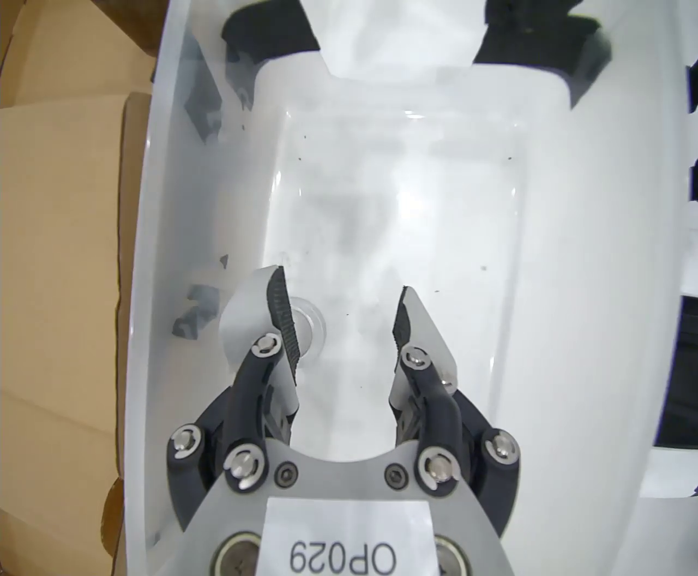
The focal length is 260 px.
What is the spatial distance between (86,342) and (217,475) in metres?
0.158

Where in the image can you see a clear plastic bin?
(142, 272)

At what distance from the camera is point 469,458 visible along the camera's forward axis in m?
0.068

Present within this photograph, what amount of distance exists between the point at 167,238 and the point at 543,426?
0.250 metres

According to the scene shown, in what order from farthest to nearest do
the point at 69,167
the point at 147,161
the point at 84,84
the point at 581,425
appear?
the point at 84,84
the point at 581,425
the point at 69,167
the point at 147,161

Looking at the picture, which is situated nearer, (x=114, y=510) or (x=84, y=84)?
(x=114, y=510)

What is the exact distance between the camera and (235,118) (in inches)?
5.58

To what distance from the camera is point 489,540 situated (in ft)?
0.156

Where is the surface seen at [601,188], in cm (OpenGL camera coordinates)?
(18.0, 7.1, -16.5)

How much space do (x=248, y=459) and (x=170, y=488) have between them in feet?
0.075

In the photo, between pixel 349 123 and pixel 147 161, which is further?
pixel 349 123

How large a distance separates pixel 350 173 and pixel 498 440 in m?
0.170

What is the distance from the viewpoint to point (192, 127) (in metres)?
0.112

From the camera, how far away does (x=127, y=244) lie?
0.327 ft

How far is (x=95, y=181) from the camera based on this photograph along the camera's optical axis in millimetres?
144

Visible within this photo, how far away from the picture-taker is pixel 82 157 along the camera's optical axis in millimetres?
143

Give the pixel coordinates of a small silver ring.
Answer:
[310, 327]

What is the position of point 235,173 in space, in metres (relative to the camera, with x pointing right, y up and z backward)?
(-0.060, 0.069, -0.149)

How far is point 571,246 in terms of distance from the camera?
16.8 centimetres
